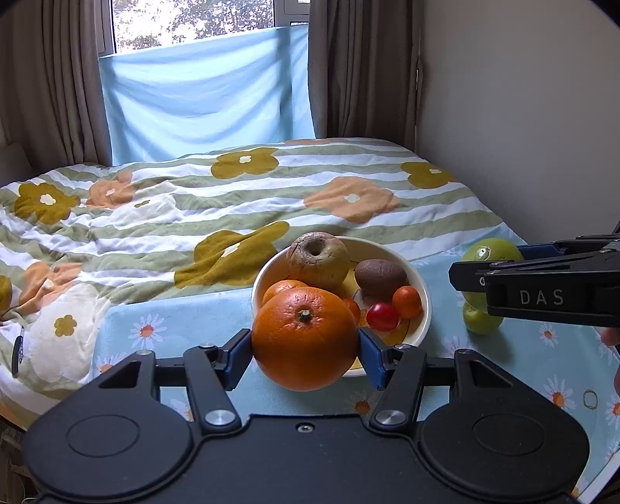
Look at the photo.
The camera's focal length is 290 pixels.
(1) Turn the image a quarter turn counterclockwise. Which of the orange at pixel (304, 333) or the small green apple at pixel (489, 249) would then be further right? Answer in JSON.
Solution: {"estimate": "the orange"}
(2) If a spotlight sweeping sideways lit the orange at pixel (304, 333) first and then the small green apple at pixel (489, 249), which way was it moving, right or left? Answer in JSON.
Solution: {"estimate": "right"}
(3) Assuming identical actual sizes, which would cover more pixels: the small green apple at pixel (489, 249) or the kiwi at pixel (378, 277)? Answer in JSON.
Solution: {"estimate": "the small green apple"}
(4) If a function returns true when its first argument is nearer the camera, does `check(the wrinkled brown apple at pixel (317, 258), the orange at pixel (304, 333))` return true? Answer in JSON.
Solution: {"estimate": "no"}
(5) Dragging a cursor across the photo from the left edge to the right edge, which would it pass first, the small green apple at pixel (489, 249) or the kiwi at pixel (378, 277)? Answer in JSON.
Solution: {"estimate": "the kiwi"}
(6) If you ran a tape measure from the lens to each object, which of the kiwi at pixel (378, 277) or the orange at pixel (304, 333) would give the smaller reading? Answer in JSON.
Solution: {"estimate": "the orange"}
